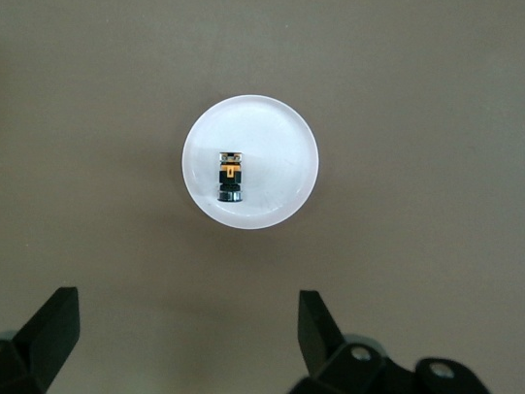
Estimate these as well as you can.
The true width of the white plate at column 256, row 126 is 18.6 cm.
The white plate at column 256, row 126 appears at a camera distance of 51.8 cm.
